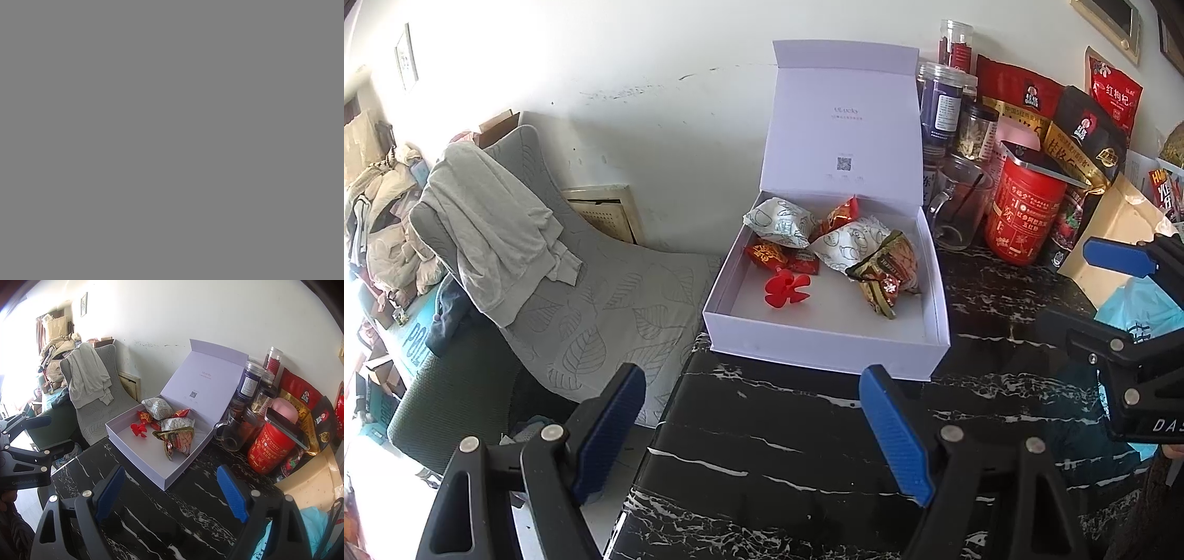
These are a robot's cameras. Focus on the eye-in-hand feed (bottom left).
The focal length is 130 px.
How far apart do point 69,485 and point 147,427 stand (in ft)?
0.941

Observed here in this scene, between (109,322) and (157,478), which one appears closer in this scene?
(157,478)

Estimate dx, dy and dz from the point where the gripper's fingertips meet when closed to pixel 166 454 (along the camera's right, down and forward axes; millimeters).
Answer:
(-13, 30, 210)

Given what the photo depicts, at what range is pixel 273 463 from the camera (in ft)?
0.853

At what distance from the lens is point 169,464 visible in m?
0.322

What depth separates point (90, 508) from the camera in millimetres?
55

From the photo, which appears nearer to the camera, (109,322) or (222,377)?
(222,377)

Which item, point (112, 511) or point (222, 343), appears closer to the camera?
point (112, 511)

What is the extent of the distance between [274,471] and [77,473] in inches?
21.94

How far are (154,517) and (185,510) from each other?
0.218ft

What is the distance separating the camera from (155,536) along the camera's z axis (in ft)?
0.639

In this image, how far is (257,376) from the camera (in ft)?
0.934

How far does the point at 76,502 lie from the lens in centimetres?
5.6

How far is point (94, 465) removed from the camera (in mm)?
296

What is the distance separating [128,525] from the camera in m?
0.205

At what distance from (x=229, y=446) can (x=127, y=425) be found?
313mm

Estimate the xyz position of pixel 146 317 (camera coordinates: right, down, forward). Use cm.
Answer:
(-14.8, -67.8, 57.9)

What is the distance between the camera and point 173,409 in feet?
1.476

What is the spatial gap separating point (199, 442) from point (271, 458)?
8.35 inches

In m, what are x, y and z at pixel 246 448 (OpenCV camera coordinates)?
(0.243, 0.061, 0.375)

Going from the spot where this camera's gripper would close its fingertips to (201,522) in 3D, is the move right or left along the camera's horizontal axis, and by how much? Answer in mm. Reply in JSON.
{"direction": "right", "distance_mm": 63}

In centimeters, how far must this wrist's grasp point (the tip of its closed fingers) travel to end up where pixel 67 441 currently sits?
13.4

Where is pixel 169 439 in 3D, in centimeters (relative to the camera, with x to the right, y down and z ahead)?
(-0.2, 2.4, 30.2)

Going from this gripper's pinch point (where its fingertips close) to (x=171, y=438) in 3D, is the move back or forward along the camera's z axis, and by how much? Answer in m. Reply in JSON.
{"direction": "forward", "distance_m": 0.175}

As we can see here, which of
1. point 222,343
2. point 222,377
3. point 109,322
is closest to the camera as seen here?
point 222,377

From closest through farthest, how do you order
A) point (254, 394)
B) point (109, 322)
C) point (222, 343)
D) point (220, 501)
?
1. point (220, 501)
2. point (254, 394)
3. point (222, 343)
4. point (109, 322)

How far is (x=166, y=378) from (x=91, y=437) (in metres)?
0.581
